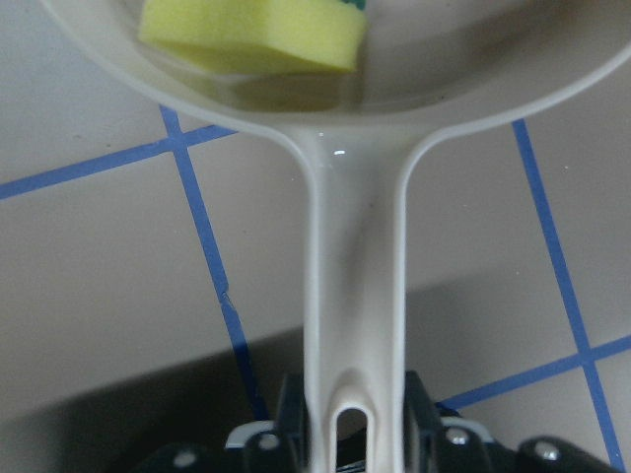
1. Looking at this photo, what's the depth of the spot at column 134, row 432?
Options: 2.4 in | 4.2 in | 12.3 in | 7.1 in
12.3 in
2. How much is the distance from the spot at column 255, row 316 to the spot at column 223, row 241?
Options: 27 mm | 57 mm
57 mm
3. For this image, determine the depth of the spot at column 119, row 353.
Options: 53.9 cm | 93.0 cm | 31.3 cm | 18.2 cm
31.3 cm
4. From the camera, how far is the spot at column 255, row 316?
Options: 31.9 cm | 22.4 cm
31.9 cm
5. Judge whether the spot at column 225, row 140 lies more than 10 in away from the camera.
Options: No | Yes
Yes
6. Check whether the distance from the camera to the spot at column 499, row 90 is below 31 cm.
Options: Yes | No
Yes
